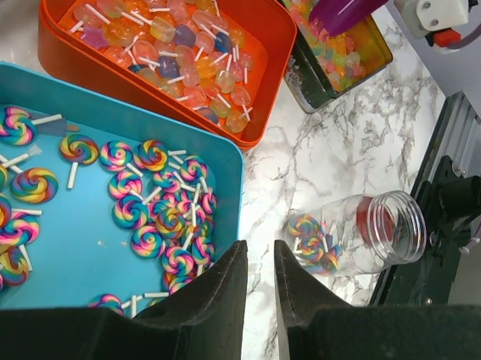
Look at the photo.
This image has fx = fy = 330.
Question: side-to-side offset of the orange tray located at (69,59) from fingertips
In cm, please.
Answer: left by 14.2

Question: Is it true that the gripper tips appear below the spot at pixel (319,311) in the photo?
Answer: no

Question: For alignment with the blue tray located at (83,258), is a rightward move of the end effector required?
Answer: no

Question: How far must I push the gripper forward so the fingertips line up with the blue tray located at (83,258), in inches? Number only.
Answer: 1.8

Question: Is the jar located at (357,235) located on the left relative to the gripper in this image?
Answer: no

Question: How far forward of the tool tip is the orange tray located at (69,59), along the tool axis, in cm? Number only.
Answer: 15.3

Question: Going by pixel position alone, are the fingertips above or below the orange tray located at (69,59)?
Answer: below

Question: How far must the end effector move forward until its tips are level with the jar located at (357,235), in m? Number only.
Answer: 0.077

